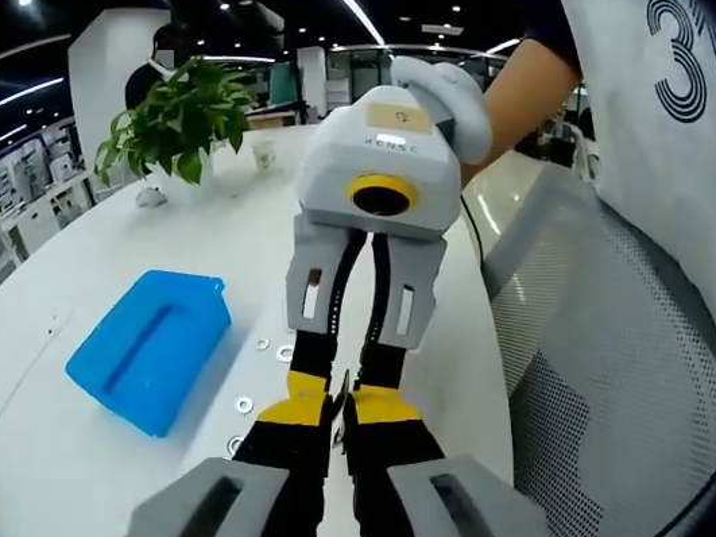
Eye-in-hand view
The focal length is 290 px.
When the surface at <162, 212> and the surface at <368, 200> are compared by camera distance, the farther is the surface at <162, 212>.
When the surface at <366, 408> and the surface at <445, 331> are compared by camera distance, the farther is the surface at <445, 331>.
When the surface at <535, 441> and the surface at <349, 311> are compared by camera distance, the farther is the surface at <349, 311>.
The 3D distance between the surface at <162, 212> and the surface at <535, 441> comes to 78.7cm.
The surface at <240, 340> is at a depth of 26.2cm.
